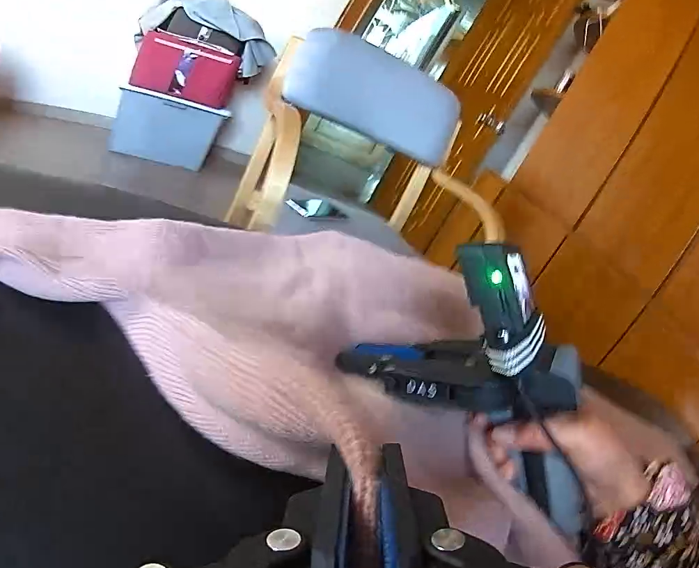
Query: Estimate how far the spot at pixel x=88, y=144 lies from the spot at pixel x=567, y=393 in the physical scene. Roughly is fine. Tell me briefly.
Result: I get 233 cm.
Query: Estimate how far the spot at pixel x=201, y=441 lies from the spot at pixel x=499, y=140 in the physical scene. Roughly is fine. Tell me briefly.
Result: I get 234 cm.
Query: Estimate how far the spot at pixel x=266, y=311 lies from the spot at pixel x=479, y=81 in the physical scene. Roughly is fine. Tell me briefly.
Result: I get 252 cm.
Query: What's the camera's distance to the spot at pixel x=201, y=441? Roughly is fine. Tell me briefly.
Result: 23 cm, roughly.
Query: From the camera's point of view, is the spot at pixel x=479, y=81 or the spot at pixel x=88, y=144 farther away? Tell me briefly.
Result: The spot at pixel x=479, y=81 is further away.
